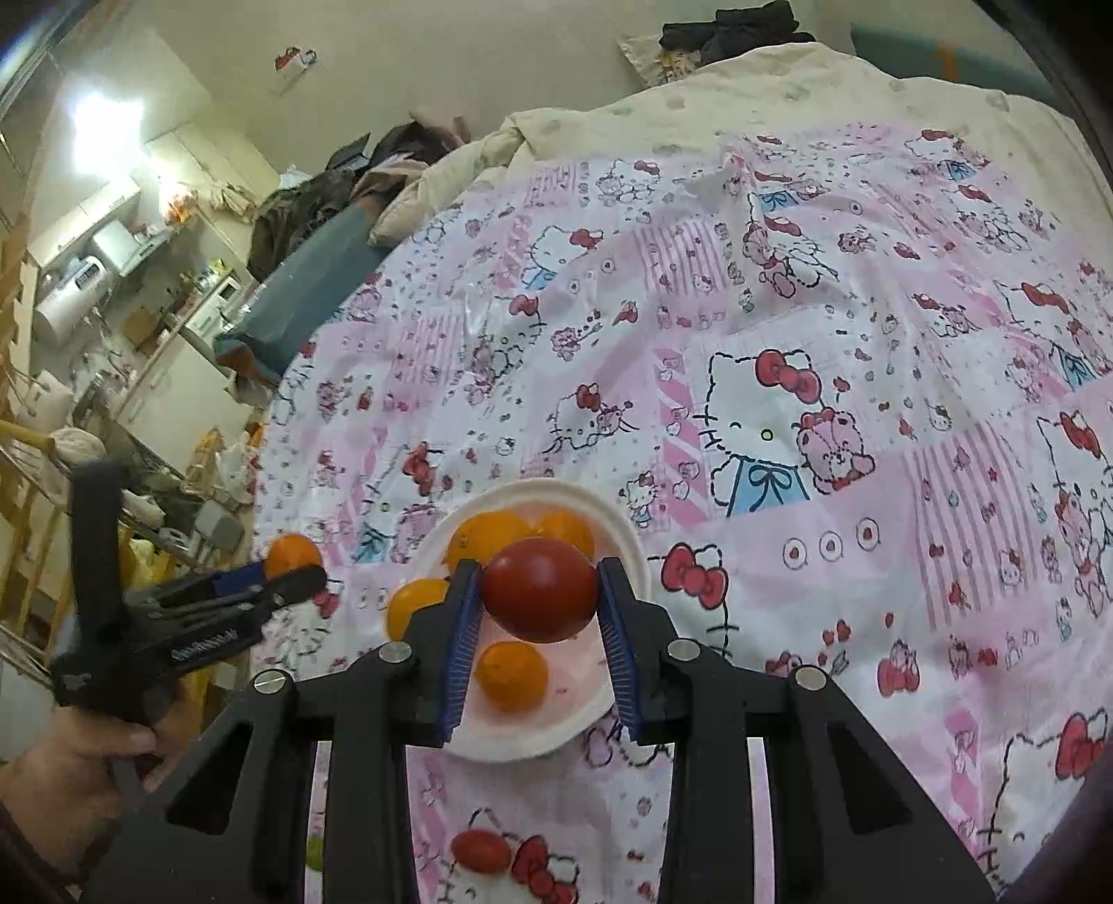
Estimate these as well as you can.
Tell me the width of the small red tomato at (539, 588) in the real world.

31 millimetres

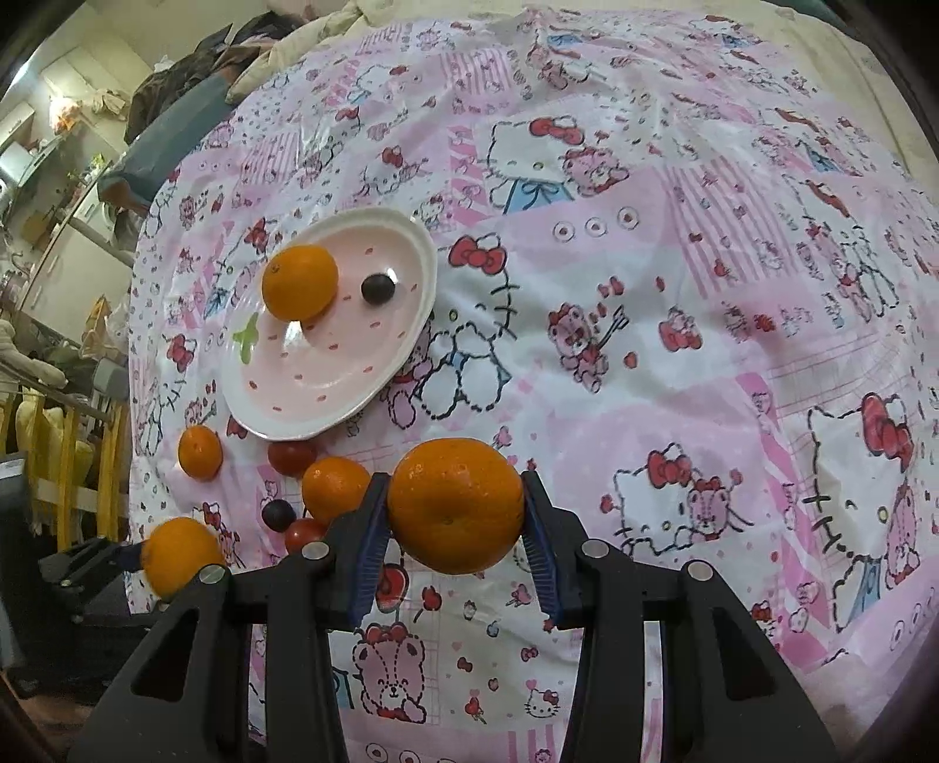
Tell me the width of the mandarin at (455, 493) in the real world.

38 millimetres

